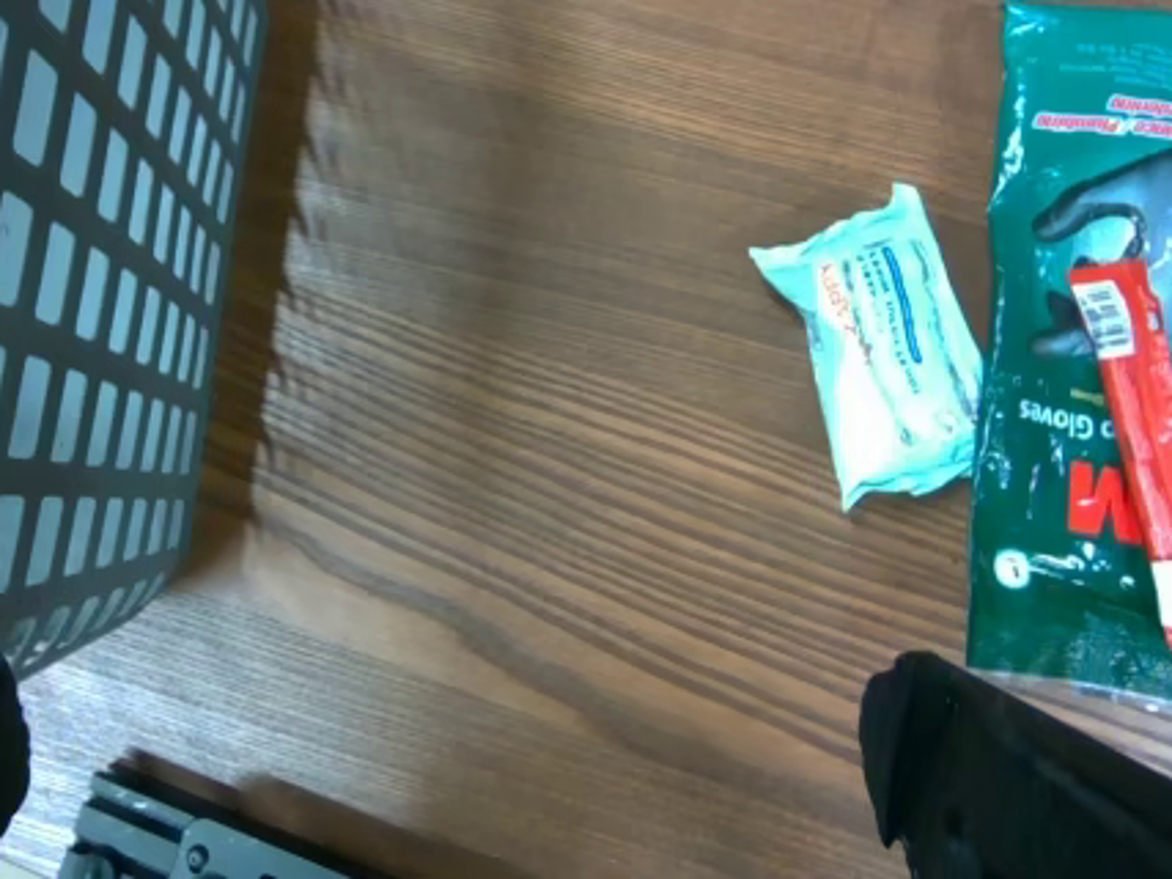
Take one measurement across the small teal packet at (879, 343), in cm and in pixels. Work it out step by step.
Real span ≈ 11.5 cm
Edge pixels: (836, 224), (932, 488)
Span in pixels = sqrt((932 - 836)^2 + (488 - 224)^2) = 281 px
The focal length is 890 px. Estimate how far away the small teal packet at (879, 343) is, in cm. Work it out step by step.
Depth = focal length * real span / span in pixels = 890 * 11.5 / 281 = 36.4 cm
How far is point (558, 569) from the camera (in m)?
0.398
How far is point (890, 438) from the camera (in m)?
0.356
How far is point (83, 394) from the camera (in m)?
0.266
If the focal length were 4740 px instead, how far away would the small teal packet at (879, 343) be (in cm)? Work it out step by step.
Depth = focal length * real span / span in pixels = 4740 * 11.5 / 281 = 194.0 cm
